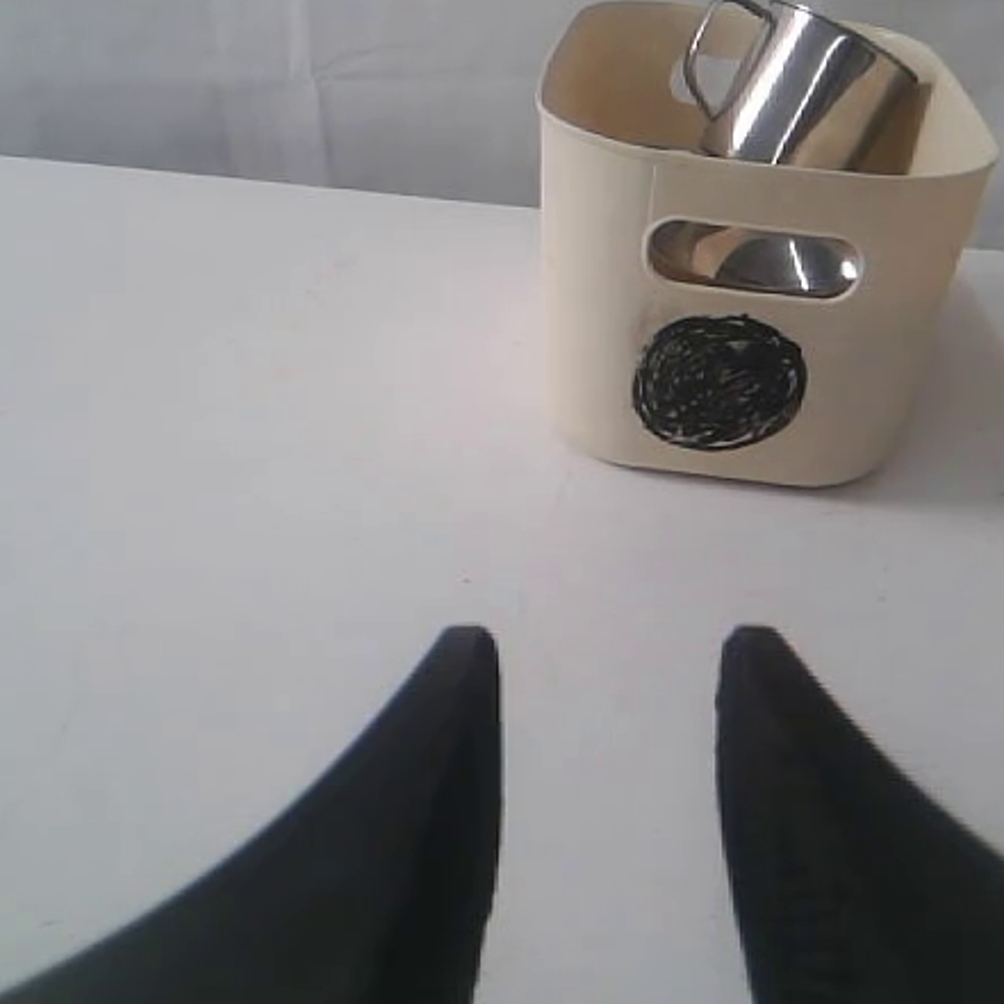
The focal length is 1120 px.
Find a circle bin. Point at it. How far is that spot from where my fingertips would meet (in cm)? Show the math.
Where the fingertips would meet: at (611, 705), depth ≈ 12.0 cm
Circle bin: at (681, 376), depth ≈ 43.7 cm
Forward = object depth - fingertip depth = 43.7 - 12.0 = 31.7 cm
Right of the fingertips ≈ 3.2 cm
Down from the fingertips ≈ -4.4 cm
Total distance = sqrt(forward^2 + right^2 + down^2) = sqrt(31.7^2 + 3.2^2 + (-4.4)^2) = 32.2 cm
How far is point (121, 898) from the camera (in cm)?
29.2
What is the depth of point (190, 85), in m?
0.75
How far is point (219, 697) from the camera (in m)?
0.35
